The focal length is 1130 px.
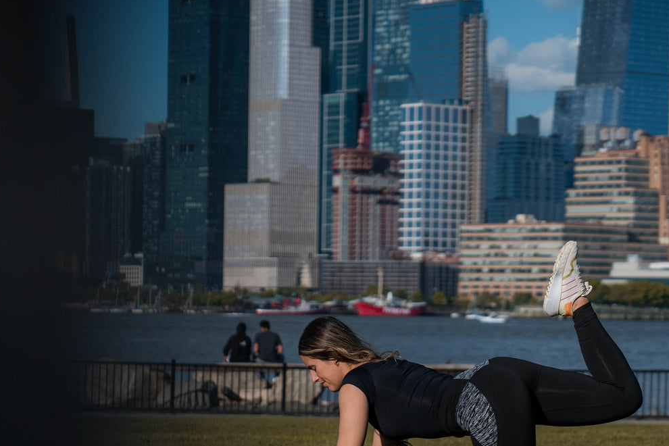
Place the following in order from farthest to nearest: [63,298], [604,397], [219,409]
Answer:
[219,409] > [604,397] > [63,298]

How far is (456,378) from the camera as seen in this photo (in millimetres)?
6288

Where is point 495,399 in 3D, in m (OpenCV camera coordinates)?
(0.87, 0.95, 6.03)

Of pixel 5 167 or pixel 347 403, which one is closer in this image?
pixel 5 167

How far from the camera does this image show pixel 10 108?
9.37 ft

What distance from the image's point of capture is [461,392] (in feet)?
20.2

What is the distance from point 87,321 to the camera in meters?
2.76

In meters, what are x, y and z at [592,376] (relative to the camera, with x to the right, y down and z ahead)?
(1.41, 0.84, 6.09)

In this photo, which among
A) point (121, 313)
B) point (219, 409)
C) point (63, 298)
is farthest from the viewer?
point (219, 409)

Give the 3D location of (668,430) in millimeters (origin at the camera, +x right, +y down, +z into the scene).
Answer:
(4670, 2906, 15491)

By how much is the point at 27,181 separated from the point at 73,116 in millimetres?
229

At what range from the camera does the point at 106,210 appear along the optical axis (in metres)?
3.05

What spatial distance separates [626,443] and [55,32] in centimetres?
1172

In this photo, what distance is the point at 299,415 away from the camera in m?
19.1

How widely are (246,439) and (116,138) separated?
1108 centimetres

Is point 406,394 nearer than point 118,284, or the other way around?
point 118,284

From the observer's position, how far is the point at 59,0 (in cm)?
258

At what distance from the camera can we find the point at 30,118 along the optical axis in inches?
112

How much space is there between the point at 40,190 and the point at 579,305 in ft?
13.3

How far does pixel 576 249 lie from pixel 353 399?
1.52 m

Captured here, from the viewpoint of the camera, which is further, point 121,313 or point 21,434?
point 121,313

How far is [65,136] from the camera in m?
2.85

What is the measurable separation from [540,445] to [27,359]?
10841 millimetres
